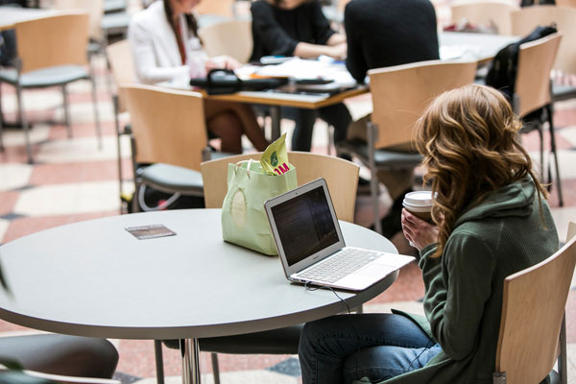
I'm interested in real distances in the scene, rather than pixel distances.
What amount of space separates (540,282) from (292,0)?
16.9 ft

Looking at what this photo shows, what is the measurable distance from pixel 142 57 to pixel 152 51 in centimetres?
10

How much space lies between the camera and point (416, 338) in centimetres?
317

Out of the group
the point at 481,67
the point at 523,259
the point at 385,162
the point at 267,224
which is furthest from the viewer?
the point at 481,67

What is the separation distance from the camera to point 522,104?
243 inches

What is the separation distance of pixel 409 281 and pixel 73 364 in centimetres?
264

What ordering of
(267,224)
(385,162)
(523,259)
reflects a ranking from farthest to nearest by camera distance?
(385,162)
(267,224)
(523,259)

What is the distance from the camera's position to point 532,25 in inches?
321

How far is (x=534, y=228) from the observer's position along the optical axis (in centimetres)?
271

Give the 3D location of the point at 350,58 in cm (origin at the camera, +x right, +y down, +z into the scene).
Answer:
(28, -59, 594)

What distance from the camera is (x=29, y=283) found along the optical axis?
3.04 m

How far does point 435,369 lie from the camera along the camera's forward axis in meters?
2.77

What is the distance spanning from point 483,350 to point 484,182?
336mm

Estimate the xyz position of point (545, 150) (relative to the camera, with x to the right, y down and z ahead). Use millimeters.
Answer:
(1622, -263, 8493)

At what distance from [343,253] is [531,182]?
629 millimetres

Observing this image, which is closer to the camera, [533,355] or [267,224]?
[533,355]

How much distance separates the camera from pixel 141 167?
6.52 m

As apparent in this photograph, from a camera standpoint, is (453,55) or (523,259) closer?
(523,259)

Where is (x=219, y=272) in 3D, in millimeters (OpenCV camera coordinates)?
(-158, 184, 3101)

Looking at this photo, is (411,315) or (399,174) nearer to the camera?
(411,315)

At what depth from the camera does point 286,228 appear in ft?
10.2

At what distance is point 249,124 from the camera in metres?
6.66

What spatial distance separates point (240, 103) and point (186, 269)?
11.6ft
